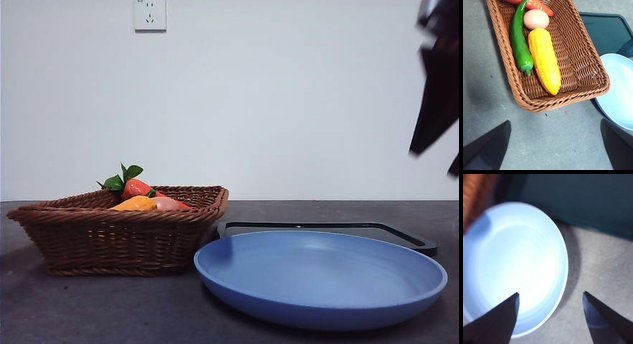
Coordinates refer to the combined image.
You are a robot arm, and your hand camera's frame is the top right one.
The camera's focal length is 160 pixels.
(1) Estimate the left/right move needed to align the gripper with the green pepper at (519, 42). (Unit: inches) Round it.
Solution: left by 3
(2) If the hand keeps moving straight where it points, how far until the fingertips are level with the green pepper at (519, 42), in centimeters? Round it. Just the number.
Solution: 21
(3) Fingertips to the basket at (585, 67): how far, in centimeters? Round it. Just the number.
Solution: 25
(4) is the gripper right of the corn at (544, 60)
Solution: Yes.
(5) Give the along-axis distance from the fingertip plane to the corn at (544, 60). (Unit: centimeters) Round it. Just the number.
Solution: 19
